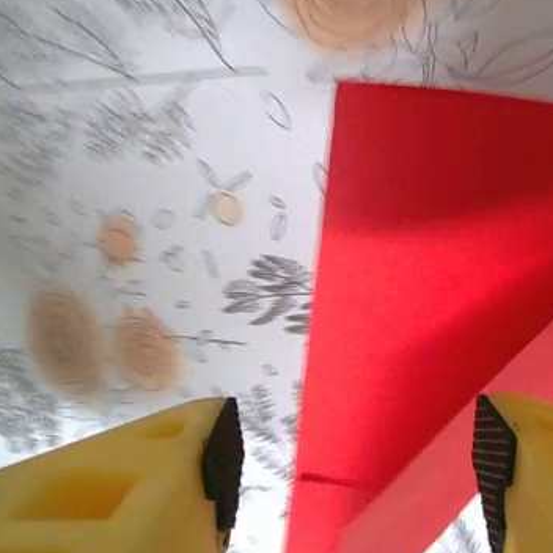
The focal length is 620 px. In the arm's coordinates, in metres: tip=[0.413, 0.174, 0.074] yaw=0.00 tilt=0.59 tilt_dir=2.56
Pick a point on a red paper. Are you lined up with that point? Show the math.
Red paper: at (506, 233)
Spot straight below the gripper: (476, 312)
Error right in the image ≈ 0.007 m
Error up in the image ≈ 0.020 m
Image right, in the arm's axes = (cos(yaw), sin(yaw)) = (cos(0.00), sin(0.00)) = (1.000, 0.000)
Image up, in the arm's axes = (-sin(yaw), cos(yaw)) = (0.000, 1.000)
Move = error right × image right + error up × image up = 0.007 × (1.000, 0.000) + 0.020 × (0.000, 1.000) = (0.007, 0.020) m
Goal = tip + move = (0.413, 0.174) + (0.007, 0.020) = (0.420, 0.194) m
Length of the move = √(0.007² + 0.020²) = 0.021 m
Lined up (within 0.02 m)? 0.021 ≥ 0.02, so no
